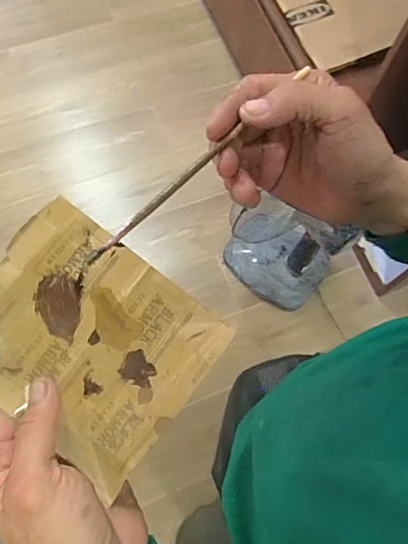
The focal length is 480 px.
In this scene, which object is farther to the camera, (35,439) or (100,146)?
(100,146)

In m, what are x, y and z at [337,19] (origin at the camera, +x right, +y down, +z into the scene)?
(0.368, -0.688, 1.347)

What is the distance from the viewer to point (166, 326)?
0.898 feet

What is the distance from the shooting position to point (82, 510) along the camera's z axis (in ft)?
0.757

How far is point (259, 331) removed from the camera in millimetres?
1483

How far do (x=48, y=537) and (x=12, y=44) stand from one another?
188.3 cm

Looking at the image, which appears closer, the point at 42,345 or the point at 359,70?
the point at 42,345

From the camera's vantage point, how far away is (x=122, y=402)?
0.895ft

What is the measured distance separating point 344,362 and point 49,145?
143.0 centimetres

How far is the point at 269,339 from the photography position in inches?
58.24

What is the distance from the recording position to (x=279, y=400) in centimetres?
48.5

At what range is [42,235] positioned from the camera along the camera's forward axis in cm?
28.9

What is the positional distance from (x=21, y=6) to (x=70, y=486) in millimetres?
1991

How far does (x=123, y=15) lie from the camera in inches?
71.05

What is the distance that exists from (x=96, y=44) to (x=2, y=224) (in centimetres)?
77.2

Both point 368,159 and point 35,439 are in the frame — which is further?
point 368,159

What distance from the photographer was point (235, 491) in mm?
476

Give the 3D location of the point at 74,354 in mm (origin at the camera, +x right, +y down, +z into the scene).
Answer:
(-75, 48, 278)

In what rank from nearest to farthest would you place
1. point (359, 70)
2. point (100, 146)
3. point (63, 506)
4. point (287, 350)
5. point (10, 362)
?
1. point (63, 506)
2. point (10, 362)
3. point (359, 70)
4. point (287, 350)
5. point (100, 146)

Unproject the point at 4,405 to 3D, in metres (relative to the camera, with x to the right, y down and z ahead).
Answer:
(-0.112, 0.076, 0.269)

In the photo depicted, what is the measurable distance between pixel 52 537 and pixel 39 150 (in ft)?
5.119

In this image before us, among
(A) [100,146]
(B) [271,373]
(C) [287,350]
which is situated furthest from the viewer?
(A) [100,146]

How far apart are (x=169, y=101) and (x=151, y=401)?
1.618 meters
